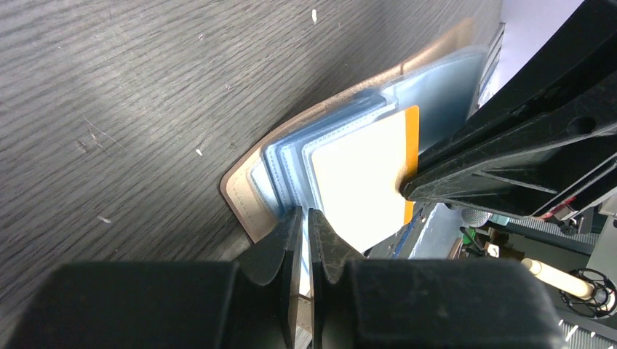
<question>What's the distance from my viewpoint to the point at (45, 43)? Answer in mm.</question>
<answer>Close to 68 millimetres.</answer>
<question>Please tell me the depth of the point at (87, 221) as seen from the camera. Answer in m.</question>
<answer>Close to 0.083 metres.</answer>
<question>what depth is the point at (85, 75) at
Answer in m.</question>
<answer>Roughly 0.075 metres from the viewpoint.</answer>
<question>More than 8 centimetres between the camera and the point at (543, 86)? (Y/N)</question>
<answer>Y</answer>
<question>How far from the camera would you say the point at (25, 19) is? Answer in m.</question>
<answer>Close to 0.065 metres.</answer>
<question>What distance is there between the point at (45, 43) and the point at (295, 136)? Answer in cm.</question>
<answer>Around 8.3 centimetres, point to point.</answer>
